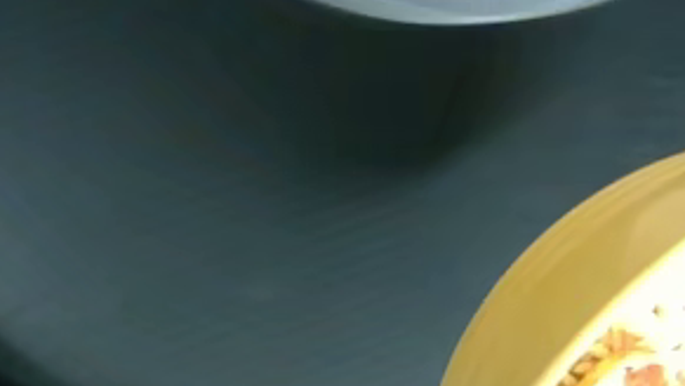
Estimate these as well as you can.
distance from camera to the surface at (415,333) in centimetres?
about 23.4 cm
distance from camera to the surface at (121,187) in centimetres?
about 23.1 cm
distance from camera to the surface at (29,361) in centimetres?
about 23.7 cm
distance from camera to the surface at (278,48) in centimetres?
about 22.5 cm
distance from camera to the surface at (52,344) in centimetres?
about 23.7 cm
distance from camera to the surface at (229,191) in centimetres?
about 23.0 cm
Determine the distance from the surface at (60,88) to the surface at (278,48). Report lengths in centimetres.
about 6.3 cm
